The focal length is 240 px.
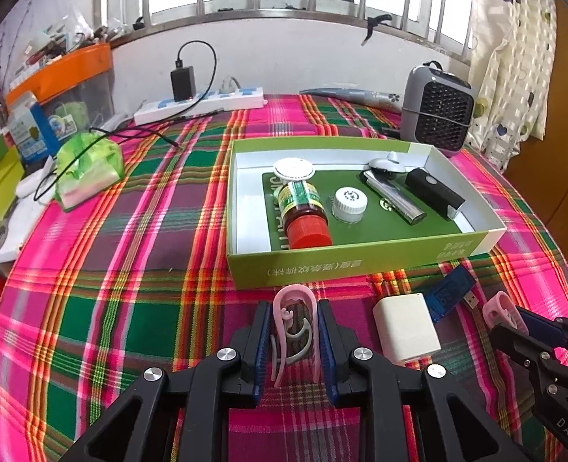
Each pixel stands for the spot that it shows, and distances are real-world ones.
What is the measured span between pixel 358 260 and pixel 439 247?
0.220 ft

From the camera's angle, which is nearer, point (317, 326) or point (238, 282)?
point (317, 326)

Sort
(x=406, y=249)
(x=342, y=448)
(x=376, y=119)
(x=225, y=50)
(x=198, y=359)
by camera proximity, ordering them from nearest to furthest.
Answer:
1. (x=342, y=448)
2. (x=198, y=359)
3. (x=406, y=249)
4. (x=376, y=119)
5. (x=225, y=50)

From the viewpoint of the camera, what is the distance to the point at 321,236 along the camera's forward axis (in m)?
0.147

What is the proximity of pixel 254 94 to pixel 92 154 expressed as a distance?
0.963 ft

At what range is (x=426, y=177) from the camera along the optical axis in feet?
0.704

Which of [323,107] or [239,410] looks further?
[323,107]

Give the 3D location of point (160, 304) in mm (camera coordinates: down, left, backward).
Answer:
(47, 83, -142)

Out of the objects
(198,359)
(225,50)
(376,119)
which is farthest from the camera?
(225,50)

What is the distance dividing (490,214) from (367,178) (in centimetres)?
13.4

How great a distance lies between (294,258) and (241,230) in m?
0.067

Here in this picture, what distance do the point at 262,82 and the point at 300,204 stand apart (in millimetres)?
539

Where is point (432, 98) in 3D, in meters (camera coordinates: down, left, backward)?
(-0.182, -0.197, -0.248)

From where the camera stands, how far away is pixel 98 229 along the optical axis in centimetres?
18.9

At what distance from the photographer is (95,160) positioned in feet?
0.697

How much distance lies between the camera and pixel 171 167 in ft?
0.838

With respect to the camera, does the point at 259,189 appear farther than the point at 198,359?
Yes

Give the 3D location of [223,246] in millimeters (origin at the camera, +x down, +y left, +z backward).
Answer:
(11, 45, -176)

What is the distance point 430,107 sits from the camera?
10.11 inches

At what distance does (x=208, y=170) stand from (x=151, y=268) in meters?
0.128

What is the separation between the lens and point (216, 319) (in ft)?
0.449

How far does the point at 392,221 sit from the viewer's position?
199 millimetres

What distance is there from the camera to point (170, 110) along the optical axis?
0.372 metres
